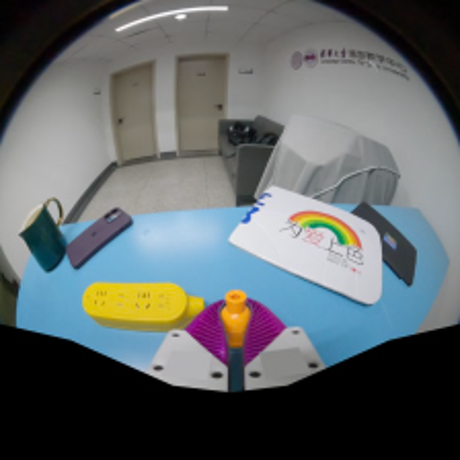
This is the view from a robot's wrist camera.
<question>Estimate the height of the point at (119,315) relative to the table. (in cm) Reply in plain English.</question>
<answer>It's 3.3 cm up.</answer>
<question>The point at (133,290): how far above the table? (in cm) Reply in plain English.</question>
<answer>It's 3.1 cm up.</answer>
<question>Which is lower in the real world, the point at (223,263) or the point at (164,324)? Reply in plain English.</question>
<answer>The point at (223,263) is lower.</answer>
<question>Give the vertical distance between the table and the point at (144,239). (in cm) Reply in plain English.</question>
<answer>Its height is 0.0 cm.</answer>
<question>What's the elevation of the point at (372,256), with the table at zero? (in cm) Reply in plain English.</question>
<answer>It's 1.7 cm up.</answer>
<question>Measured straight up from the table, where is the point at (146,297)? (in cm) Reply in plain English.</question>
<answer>It's 3.2 cm up.</answer>
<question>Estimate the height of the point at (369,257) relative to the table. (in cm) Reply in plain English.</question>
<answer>It's 1.6 cm up.</answer>
